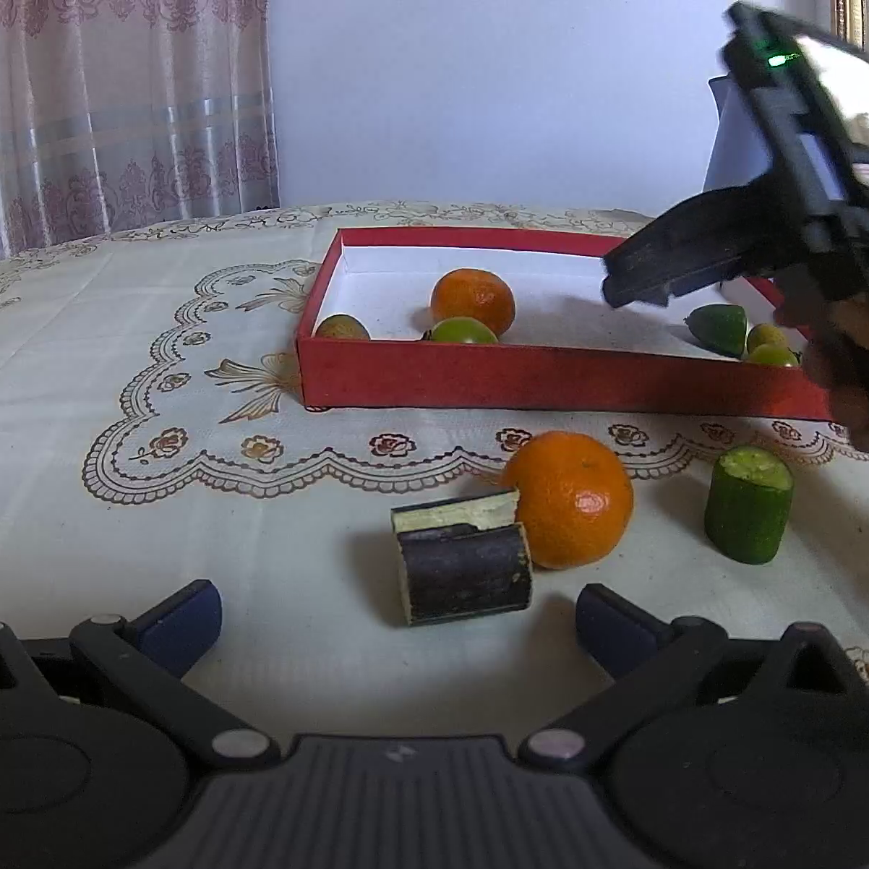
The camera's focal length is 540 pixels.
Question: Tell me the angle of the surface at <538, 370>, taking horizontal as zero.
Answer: 84°

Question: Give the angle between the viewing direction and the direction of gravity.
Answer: 54°

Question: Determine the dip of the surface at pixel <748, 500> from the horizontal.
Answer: 79°

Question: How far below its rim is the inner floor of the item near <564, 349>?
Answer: 3 cm

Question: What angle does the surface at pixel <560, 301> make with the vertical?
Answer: 87°

